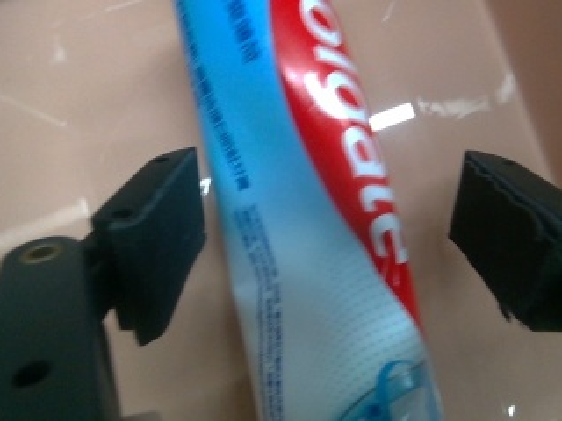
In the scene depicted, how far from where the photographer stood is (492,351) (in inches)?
4.31

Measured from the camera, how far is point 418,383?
7.6 centimetres

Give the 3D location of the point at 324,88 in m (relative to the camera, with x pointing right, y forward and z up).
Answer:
(0.009, 0.077, 0.025)

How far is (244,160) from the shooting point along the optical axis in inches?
3.37

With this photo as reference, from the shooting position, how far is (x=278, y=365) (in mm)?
85

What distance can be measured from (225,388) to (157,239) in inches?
2.28

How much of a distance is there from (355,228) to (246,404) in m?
0.070

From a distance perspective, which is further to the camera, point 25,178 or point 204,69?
point 25,178

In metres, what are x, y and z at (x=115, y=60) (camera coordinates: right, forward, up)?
(-0.051, 0.121, 0.047)

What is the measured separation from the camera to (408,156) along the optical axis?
4.54 inches

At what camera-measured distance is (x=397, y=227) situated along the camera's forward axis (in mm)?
78

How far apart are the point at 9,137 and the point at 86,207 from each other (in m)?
0.032

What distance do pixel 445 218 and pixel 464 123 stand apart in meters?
0.030

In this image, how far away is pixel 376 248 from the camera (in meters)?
0.076

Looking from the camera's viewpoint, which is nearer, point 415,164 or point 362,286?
point 362,286

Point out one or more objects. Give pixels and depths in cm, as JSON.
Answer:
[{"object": "toothpaste tube", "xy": [318, 218], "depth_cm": 8.0}]

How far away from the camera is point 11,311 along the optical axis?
0.061 m
